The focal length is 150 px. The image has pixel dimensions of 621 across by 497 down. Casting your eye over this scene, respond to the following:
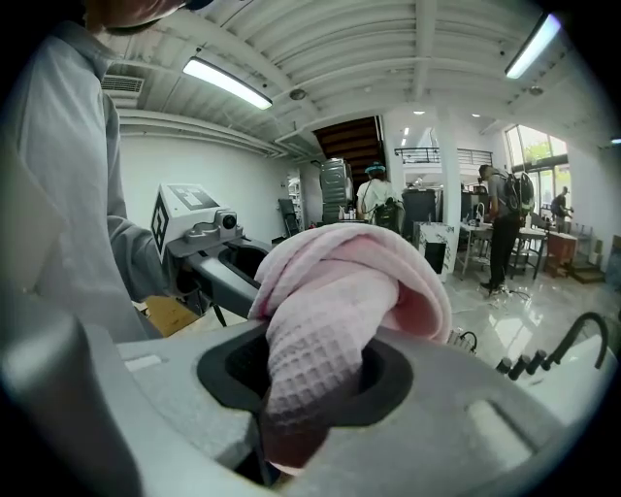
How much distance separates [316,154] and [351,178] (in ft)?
5.92

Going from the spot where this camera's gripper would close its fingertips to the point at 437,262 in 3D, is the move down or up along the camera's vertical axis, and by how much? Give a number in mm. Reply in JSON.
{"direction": "down", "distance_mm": 171}

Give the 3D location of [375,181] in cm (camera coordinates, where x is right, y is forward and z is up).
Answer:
(69.6, 134.1, 65.2)

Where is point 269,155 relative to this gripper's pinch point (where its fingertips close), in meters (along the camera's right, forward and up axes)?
(-0.923, 3.115, 2.250)

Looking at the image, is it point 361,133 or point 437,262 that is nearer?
point 437,262

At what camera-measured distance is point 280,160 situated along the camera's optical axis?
3742mm

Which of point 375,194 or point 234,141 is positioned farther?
point 234,141

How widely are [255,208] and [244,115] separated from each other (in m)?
1.89

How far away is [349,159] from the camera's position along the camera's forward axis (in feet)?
10.41

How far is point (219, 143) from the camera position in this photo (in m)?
2.22

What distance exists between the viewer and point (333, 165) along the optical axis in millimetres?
2546

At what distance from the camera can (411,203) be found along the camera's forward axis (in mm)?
2151

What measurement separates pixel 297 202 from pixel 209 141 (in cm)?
287.4

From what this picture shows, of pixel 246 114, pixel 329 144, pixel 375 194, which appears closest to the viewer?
pixel 375 194

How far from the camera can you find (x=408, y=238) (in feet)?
7.30

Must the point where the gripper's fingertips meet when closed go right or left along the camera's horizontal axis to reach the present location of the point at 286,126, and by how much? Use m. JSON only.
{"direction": "left", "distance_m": 0.399}

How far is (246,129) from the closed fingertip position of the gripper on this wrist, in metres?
3.54

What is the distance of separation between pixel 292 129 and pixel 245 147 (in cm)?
102.9

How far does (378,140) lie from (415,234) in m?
2.15

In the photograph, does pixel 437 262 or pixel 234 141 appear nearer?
pixel 437 262

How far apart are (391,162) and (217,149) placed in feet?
10.37

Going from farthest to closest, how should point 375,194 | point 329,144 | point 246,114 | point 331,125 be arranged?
point 329,144 → point 331,125 → point 246,114 → point 375,194

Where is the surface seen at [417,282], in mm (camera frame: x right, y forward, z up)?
(65, 74, -22)

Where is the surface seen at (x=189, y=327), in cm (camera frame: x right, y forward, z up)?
(-132.0, 126.1, -92.5)

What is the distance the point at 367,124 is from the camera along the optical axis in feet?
7.42

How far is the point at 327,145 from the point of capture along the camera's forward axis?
2967 mm

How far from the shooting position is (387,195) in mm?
1276
